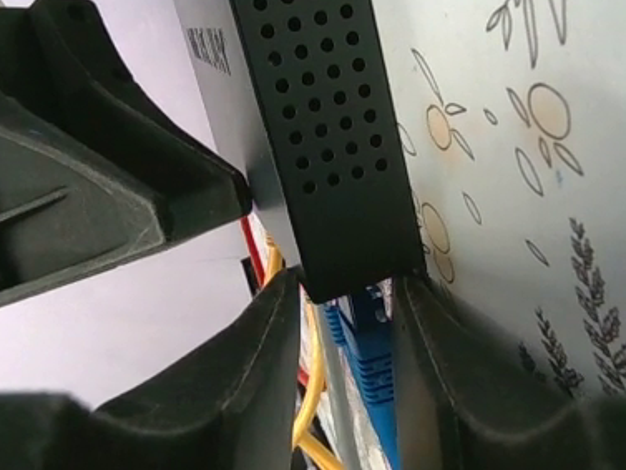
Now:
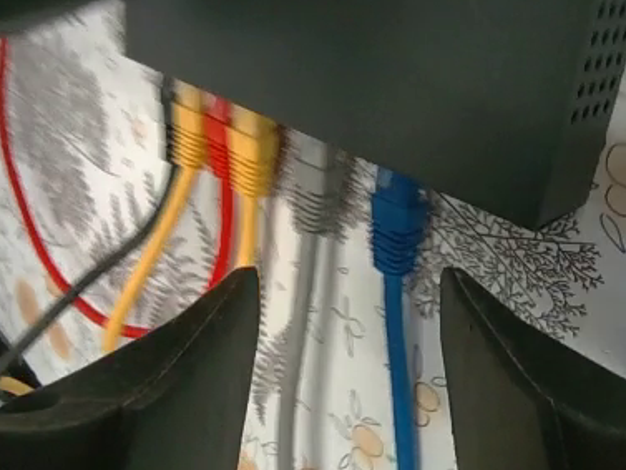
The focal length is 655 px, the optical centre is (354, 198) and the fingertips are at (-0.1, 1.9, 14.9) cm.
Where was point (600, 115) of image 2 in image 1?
[373, 176]
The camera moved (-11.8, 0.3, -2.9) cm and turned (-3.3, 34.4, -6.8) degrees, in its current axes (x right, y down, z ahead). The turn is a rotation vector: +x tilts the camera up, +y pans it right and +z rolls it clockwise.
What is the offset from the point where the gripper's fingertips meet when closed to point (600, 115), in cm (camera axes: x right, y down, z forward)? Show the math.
Match in image 1: (373, 176)
Lens distortion: small
With the camera's turn undone = (373, 176) rotated by (3.3, -34.4, 6.8) degrees = (-61, 105)
Shift in x = -61 − 600 = -661 px
Pixels from centre = -61 − 354 = -415 px
Depth = (focal length × move right − pixels from centre × move ahead) ÷ shift = (655 × (-11.8) − (-415) × (-2.9)) ÷ (-661) = (-7729 − 1203.5) ÷ (-661) = -8932.5 ÷ (-661) = 13.5 cm
Right of the camera = (x − centre x) × depth ÷ focal length = (600 − 354) × 13.5 ÷ 655 = 5.1 cm
Down from the camera = (y − centre y) × depth ÷ focal length = (115 − 198) × 13.5 ÷ 655 = -1.7 cm
From the fingertips = (right, down, depth) − fingertips = (5.1, -1.7, 13.5) − (-0.1, 1.9, 14.9) = (5.2, -3.6, -1.4) cm
Between the fingers? no
